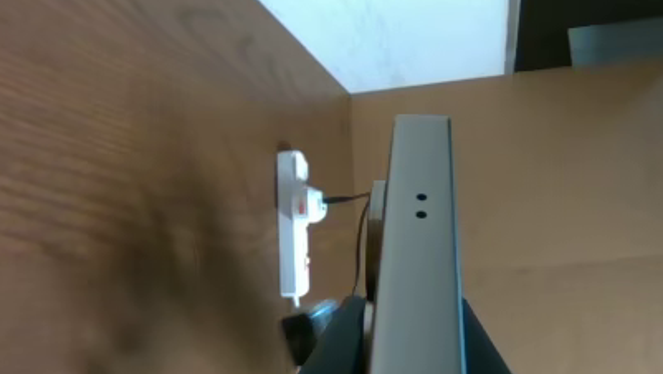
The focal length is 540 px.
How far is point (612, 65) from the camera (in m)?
1.140
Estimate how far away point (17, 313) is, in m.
0.337
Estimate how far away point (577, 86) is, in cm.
114.6
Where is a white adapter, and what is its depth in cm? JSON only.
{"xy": [300, 199], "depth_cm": 75.7}
